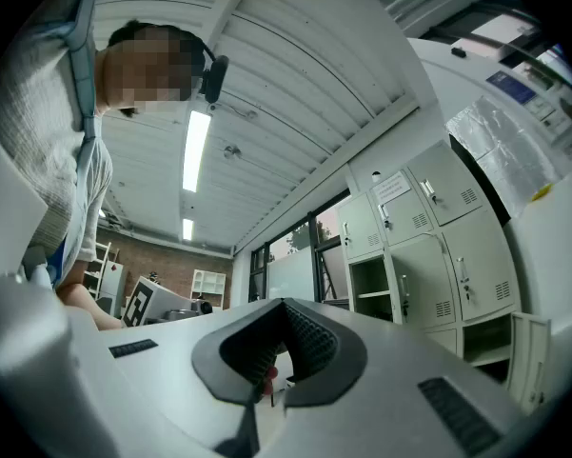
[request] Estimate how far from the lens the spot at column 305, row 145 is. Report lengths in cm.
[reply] 164.9 cm
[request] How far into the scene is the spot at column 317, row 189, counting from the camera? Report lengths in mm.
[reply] 2022 mm
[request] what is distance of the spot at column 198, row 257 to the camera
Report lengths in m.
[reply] 4.061 m
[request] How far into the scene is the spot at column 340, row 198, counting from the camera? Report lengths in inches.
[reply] 80.3 in
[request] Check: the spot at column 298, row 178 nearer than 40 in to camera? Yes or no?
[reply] no
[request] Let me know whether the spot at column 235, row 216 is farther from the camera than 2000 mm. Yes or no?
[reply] yes
